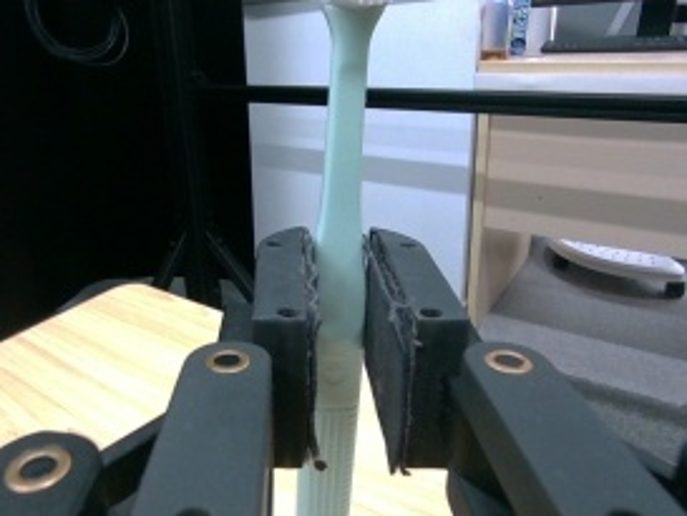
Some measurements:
Prompt: Where along the depth axis is the point @ 346,179, counting from the camera in inches? Roughly is fine. Don't use digits.
Response: Four inches.

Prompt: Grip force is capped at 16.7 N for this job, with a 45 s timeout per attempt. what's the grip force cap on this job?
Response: The grip force is capped at 16.7 N.

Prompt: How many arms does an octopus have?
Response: Eight

Prompt: How far is it from the spot at pixel 562,101 over to the point @ 346,179 in inches? Roughly is fine. Don't use digits.
Response: Thirty-nine inches.

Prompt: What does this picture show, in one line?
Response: A dark gripper holding a slim pale green object upright over a light wooden surface in an office-like room.

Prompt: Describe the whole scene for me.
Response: A dark two-finger gripper is closed around a long pale green item with a ribbed lower end, above a light wood-grain surface. Behind it are a black horizontal bar, a white panel and a pale desk with a keyboard on top. The left side of the background is mostly black, and grey carpet shows on the right.

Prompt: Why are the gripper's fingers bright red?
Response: They aren't red, the gripper's fingers are black or dark grey.

